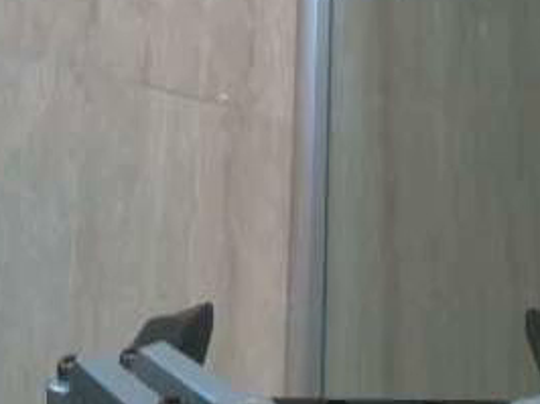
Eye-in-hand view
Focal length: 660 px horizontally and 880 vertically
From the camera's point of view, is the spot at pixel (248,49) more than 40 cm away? Yep.
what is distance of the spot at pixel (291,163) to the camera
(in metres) 0.809 m.
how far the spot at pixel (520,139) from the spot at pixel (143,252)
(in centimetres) 38.9 cm.
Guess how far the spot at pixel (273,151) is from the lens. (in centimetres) 79.9 cm.
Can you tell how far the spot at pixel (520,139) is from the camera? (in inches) 22.7 in.
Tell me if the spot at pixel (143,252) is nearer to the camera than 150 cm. Yep.
